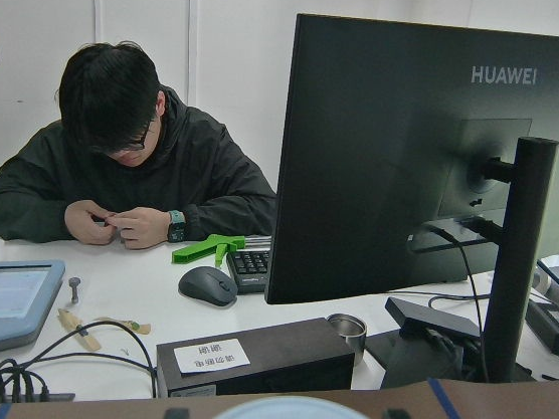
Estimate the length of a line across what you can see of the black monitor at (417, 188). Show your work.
Real size ≈ 31.4 cm
Endpoints: (409, 286), (433, 25)
Apparent size = √((433 − 409)² + (286 − 25)²) = 262 px
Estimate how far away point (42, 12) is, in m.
2.064
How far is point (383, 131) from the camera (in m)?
0.495
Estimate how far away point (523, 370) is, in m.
0.634
